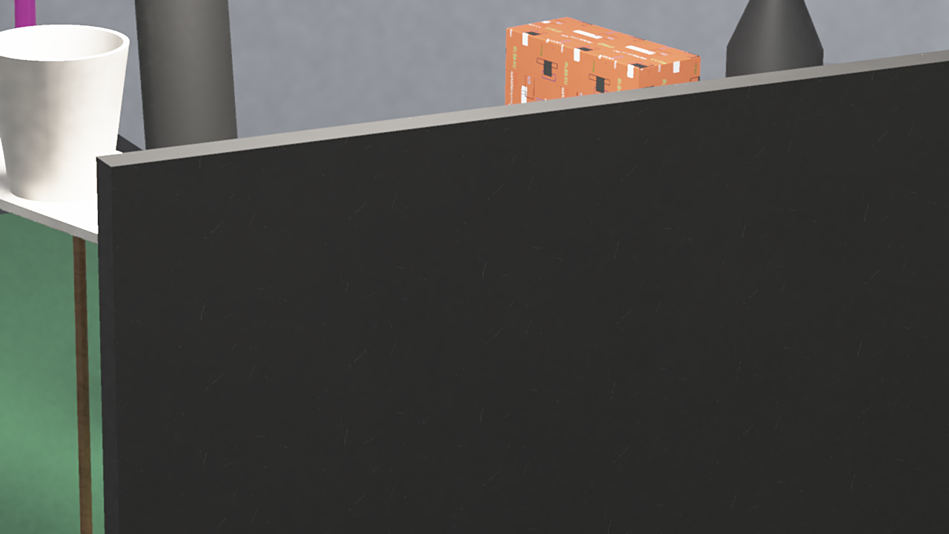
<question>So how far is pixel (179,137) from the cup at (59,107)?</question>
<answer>~29 cm</answer>
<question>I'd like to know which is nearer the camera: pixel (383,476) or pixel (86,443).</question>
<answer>Pixel (383,476)</answer>
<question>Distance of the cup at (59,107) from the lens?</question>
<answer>~195 cm</answer>
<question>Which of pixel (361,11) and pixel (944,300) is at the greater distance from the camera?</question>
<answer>Pixel (361,11)</answer>
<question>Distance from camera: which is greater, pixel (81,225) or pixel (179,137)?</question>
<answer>Pixel (179,137)</answer>
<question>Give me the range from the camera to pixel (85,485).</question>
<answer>~208 cm</answer>
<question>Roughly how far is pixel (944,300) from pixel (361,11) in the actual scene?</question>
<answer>~379 cm</answer>
